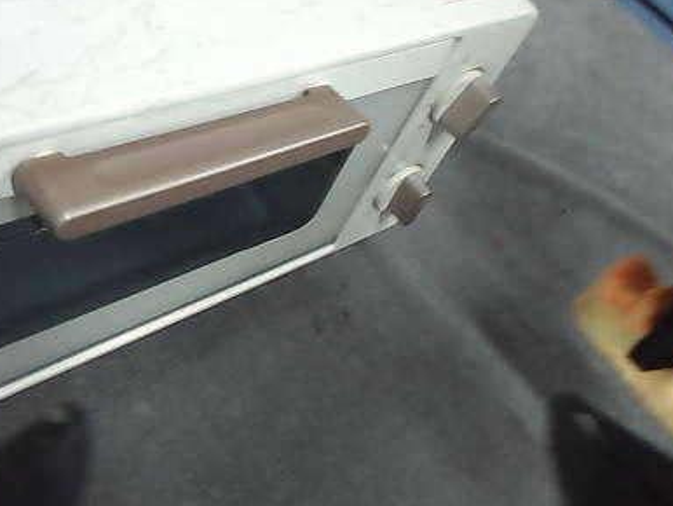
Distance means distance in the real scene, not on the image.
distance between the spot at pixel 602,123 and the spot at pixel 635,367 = 381 millimetres
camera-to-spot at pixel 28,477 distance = 98 millimetres
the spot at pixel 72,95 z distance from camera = 246 millimetres
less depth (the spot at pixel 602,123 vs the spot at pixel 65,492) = the spot at pixel 65,492
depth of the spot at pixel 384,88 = 359 millimetres
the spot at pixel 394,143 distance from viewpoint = 425 millimetres
